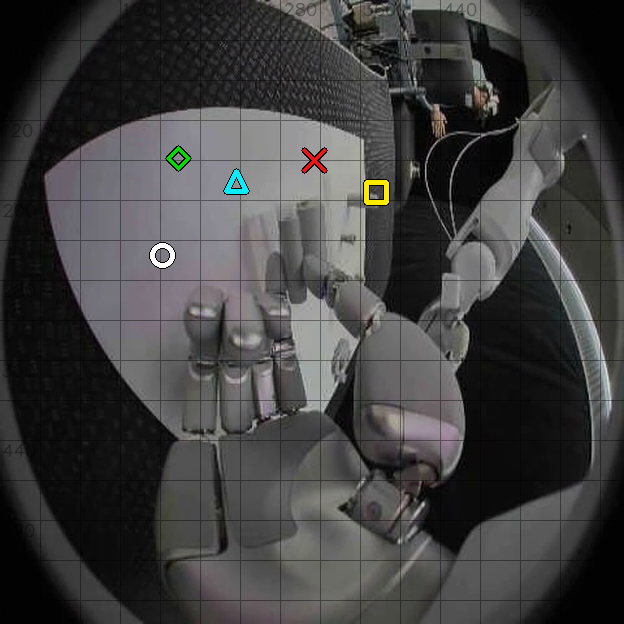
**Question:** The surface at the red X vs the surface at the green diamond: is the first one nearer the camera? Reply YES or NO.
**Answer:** NO.

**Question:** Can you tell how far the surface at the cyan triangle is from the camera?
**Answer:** ~108 millimeters.

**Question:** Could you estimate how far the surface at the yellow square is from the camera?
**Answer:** ~386 millimeters.

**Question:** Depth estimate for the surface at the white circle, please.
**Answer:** ~80 millimeters.

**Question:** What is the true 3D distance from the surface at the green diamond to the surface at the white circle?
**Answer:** ~48 millimeters.

